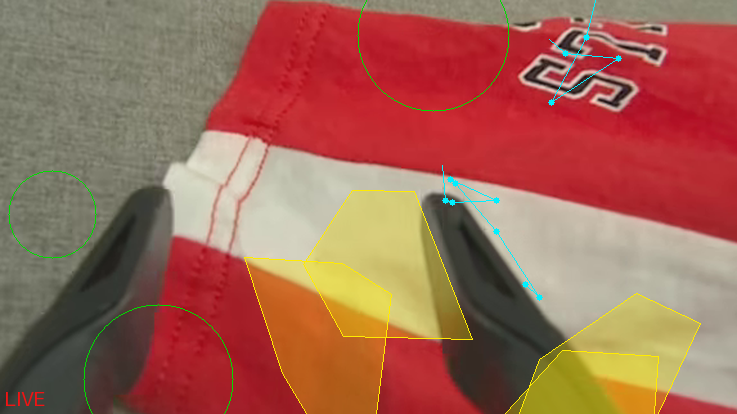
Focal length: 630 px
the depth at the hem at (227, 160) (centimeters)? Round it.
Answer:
14 centimetres from the camera.
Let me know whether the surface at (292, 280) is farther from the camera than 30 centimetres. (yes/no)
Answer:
no
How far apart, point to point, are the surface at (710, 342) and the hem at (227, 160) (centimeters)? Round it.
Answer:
They're about 13 centimetres apart.
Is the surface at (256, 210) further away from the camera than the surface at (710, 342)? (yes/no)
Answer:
no
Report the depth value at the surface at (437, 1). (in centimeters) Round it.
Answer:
Approximately 20 centimetres.
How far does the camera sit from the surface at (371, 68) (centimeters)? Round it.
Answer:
I'd estimate 16 centimetres.
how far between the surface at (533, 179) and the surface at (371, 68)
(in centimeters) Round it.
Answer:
roughly 5 centimetres
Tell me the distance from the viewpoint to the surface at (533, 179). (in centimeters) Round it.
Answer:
Depth: 16 centimetres.
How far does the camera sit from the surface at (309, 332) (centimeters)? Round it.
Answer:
13 centimetres.
